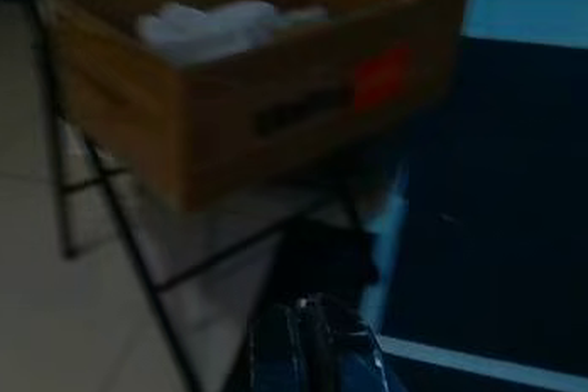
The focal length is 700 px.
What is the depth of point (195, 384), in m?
1.013
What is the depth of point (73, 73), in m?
0.816
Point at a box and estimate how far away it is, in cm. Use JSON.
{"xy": [255, 54], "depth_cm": 67.7}
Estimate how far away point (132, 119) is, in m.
0.743
